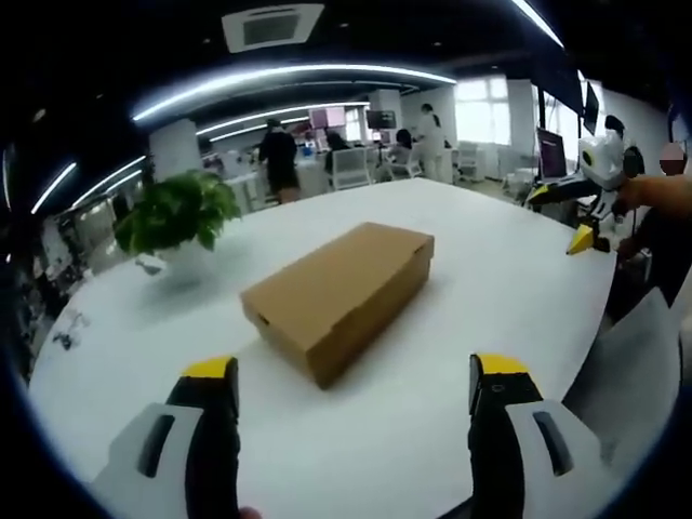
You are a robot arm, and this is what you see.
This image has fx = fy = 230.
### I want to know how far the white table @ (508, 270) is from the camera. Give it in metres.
0.413 m.

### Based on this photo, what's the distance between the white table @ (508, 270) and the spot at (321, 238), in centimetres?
50.0 cm.

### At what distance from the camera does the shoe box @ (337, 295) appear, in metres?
0.276 m.

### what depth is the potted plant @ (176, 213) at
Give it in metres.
0.358 m.

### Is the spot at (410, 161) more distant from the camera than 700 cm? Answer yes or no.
No.

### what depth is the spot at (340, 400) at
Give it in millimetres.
238 mm.

